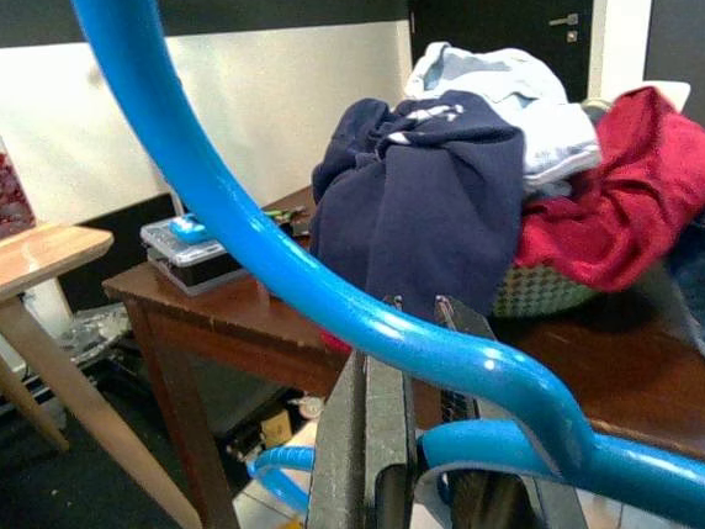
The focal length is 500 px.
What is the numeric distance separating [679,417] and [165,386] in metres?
0.559

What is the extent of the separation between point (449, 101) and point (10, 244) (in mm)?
656

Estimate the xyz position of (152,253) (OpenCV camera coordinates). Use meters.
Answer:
(-0.248, -0.014, 0.624)

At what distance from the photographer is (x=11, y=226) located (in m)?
0.757

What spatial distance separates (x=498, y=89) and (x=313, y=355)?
1.057 feet

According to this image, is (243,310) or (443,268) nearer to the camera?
(443,268)

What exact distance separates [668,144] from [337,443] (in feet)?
1.262

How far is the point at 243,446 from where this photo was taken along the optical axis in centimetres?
113.4

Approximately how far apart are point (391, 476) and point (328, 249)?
0.319m

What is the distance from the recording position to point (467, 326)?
0.287 feet

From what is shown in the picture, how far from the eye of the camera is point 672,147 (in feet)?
1.163

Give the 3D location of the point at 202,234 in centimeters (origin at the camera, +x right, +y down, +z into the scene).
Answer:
(-16.6, -3.3, 55.8)

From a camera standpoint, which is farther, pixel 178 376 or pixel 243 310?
pixel 178 376

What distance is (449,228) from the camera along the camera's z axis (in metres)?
0.324

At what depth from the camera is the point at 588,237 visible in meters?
0.329

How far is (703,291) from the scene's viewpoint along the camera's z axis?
36.5cm

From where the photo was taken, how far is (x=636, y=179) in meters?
0.334

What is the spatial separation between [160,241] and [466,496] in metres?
0.567

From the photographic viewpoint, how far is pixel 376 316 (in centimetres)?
5.8

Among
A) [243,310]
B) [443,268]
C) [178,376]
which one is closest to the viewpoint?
[443,268]

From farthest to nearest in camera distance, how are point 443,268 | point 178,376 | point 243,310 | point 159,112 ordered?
point 178,376, point 243,310, point 443,268, point 159,112

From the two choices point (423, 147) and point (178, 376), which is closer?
point (423, 147)

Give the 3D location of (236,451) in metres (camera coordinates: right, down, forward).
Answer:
(-0.256, 0.411, 1.119)
